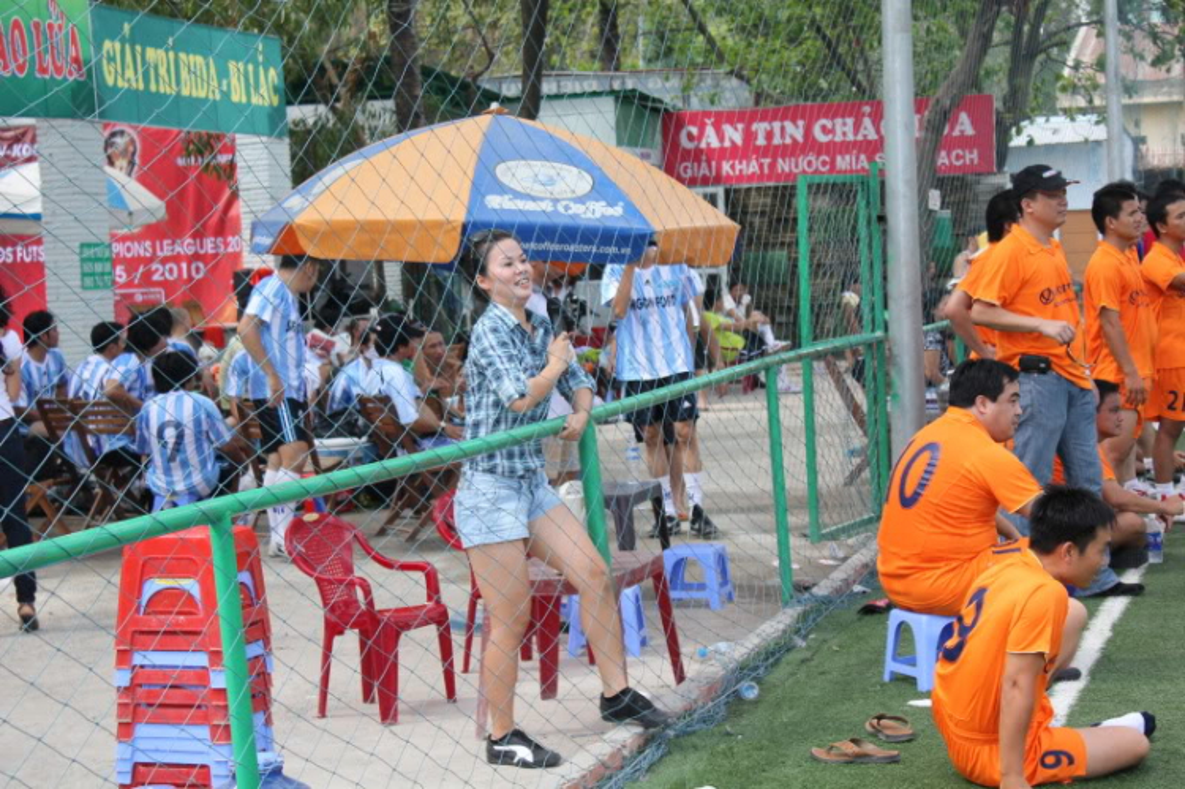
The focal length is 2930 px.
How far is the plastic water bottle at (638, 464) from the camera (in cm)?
2380.1
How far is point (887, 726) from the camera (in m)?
10.085
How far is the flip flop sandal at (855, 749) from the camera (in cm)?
966.4
